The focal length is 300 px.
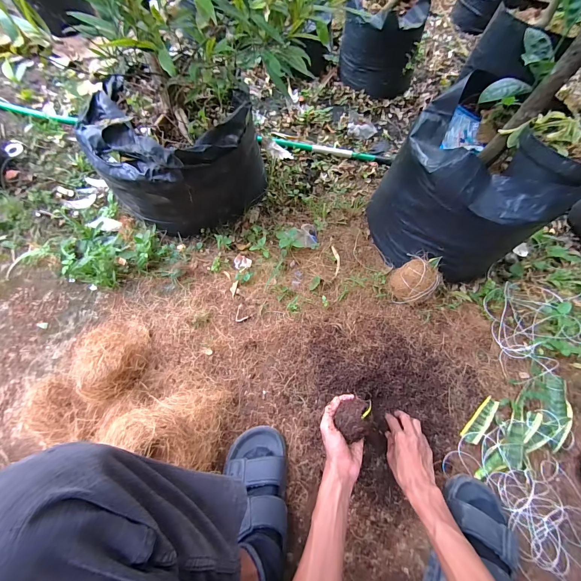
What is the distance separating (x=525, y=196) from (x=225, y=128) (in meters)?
0.595

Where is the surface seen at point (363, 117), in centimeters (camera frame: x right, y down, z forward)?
(26.0, -61.9, 106.7)

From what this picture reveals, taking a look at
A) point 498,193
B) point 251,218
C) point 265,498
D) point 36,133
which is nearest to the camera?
point 265,498

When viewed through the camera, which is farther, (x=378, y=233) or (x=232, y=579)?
(x=378, y=233)

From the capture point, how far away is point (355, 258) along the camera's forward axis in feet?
2.523

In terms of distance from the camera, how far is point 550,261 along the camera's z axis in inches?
31.85

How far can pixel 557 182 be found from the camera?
1.624 feet

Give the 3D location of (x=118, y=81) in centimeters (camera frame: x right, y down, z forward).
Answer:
(-40.8, -49.6, 70.8)

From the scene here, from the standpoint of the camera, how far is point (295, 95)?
109.4 cm

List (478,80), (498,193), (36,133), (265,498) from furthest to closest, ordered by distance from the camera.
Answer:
(36,133)
(478,80)
(498,193)
(265,498)

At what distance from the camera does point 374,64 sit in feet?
3.365

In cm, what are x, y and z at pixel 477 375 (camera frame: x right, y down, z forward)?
(40.0, 18.2, 63.8)

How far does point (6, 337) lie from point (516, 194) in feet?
3.447

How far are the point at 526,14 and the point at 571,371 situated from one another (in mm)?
1170

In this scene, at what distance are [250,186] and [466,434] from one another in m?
0.744

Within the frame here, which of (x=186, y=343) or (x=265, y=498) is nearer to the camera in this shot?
(x=265, y=498)

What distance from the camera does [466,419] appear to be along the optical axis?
0.602m

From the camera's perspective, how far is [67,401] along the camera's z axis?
532mm

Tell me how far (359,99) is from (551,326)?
0.957 metres

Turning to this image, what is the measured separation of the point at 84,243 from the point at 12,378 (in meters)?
0.333

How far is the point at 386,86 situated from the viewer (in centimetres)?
106.7

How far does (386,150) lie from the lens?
39.42 inches

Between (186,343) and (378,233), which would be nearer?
(186,343)
